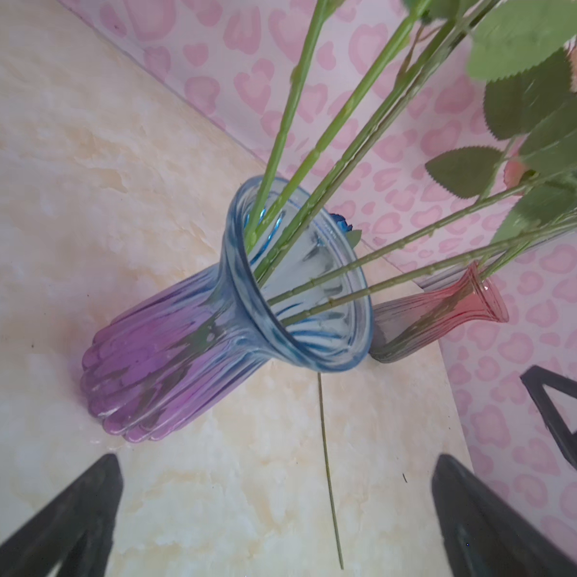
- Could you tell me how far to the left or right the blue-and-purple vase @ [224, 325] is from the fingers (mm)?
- 23 millimeters to the left.
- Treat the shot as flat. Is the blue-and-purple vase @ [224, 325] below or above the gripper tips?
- Above.
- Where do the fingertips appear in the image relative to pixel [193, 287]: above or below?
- Below.
